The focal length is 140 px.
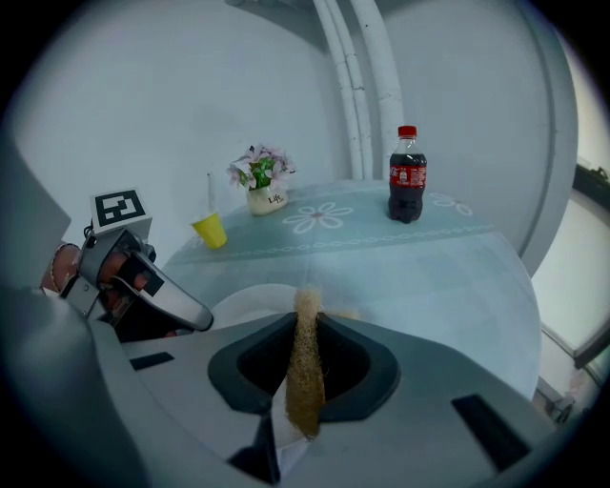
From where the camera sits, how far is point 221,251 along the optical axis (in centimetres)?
28.6

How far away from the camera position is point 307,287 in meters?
0.165

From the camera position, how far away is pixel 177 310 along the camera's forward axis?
9.9cm

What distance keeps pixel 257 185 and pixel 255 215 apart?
98mm

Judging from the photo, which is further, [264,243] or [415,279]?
[264,243]

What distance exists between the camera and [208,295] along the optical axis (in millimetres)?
181

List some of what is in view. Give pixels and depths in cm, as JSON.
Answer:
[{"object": "thin tan scrubbing sponge", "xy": [305, 368], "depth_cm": 8.7}, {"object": "plate", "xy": [249, 303], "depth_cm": 15.2}]

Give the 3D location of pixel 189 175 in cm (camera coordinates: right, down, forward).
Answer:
(-55.2, -32.4, 53.2)

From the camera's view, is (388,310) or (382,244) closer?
(388,310)

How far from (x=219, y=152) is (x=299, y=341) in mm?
799

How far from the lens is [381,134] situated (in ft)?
1.355

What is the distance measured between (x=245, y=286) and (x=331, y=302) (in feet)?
0.388

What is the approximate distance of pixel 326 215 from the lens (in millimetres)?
317

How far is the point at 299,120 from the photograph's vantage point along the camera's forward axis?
654 mm

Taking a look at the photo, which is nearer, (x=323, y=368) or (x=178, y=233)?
(x=323, y=368)

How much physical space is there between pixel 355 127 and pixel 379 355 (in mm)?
719

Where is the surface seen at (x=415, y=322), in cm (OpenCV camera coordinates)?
(9.7, 7.0, 10.1)

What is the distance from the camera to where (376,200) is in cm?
33.7
